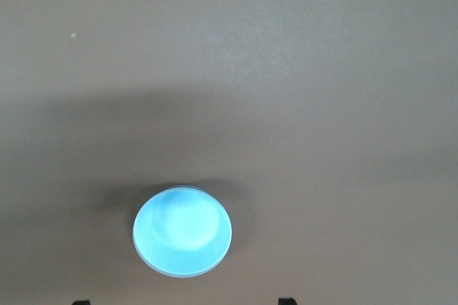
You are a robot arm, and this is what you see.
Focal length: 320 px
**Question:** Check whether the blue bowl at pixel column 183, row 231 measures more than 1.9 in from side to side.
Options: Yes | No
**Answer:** Yes

